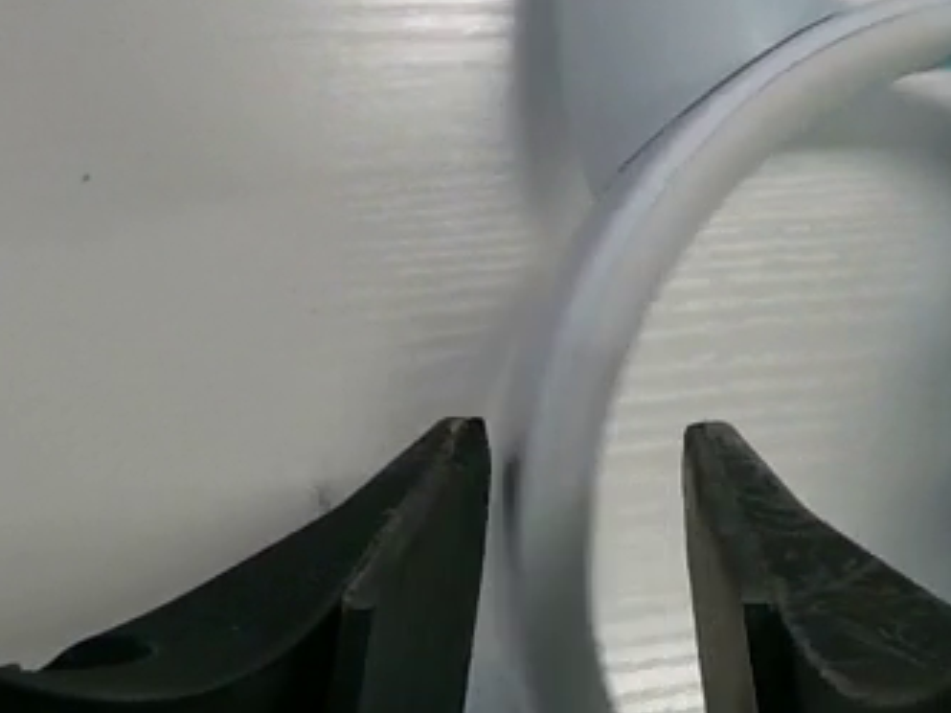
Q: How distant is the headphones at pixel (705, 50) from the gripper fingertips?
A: about 67 mm
